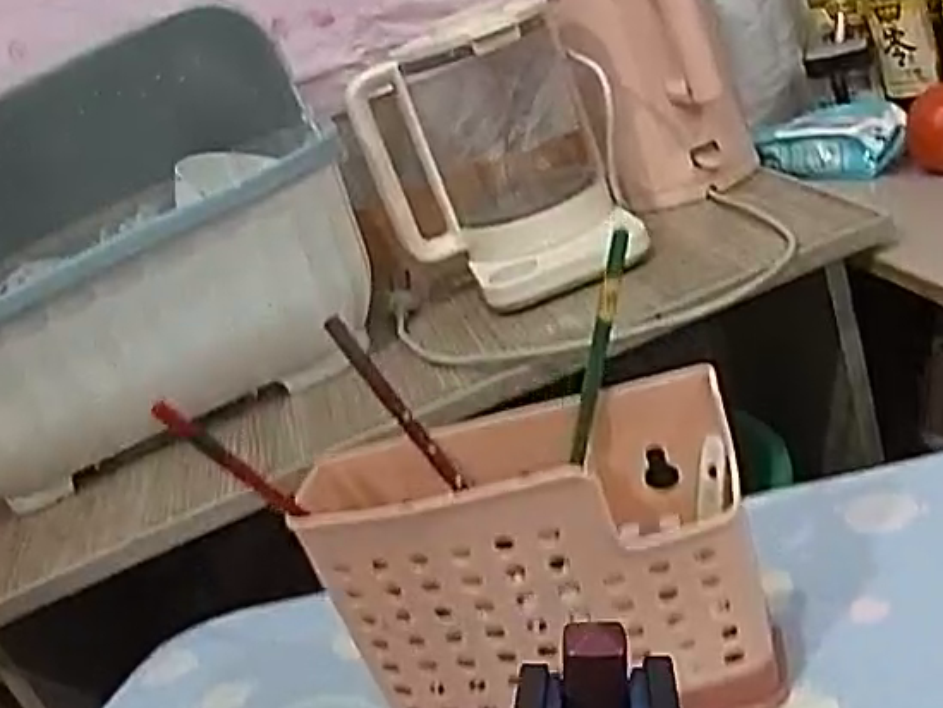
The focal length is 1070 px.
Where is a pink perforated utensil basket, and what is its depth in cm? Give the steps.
Position in the image: (452, 588)
Edges: (349, 628), (749, 536)
Span in the image = √((749 - 349)² + (628 - 536)²) = 410 px
Actual span ≈ 17.9 cm
Distance = focal length · actual span / span in the image = 1070 · 17.9 / 410 = 46.7 cm
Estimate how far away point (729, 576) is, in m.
0.432
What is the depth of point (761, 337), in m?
0.943
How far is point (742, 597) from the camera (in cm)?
43.7
